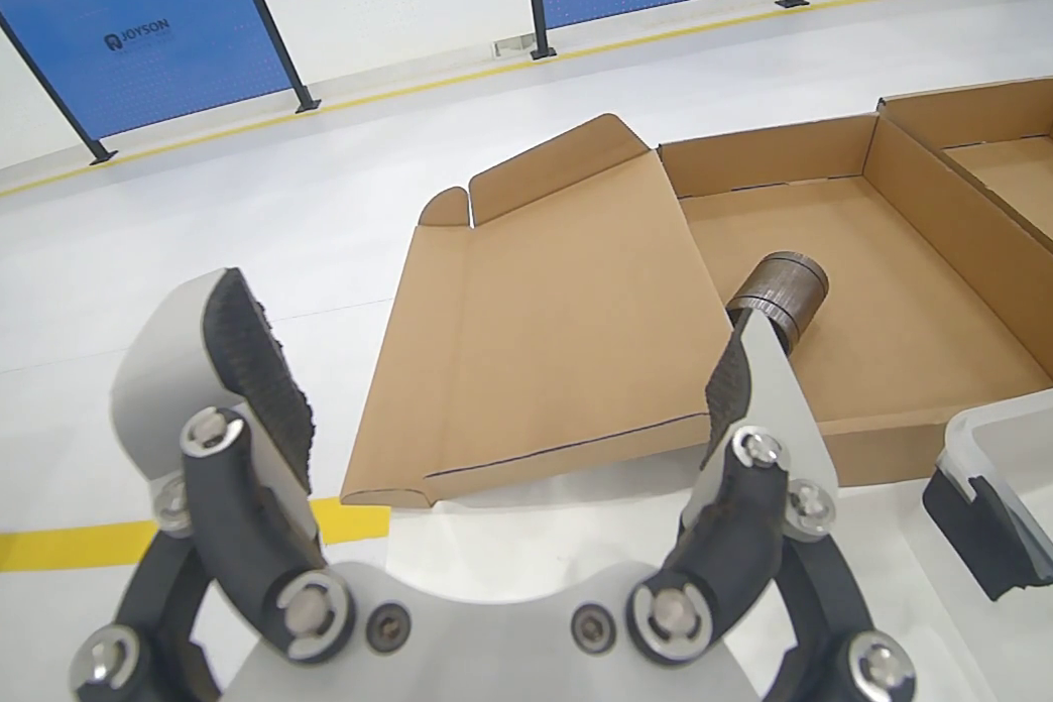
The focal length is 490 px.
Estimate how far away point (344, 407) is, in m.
1.094
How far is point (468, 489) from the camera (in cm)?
29.2
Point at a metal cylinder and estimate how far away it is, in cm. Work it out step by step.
Position in the image: (779, 285)
Edge pixels: (747, 275), (813, 317)
Span in pixels = √((813 − 747)² + (317 − 275)²) = 78 px
True span ≈ 5.0 cm
Distance from the camera = focal length × true span / span in pixels = 490 × 5.0 / 78 = 31.4 cm
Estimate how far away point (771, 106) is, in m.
1.666
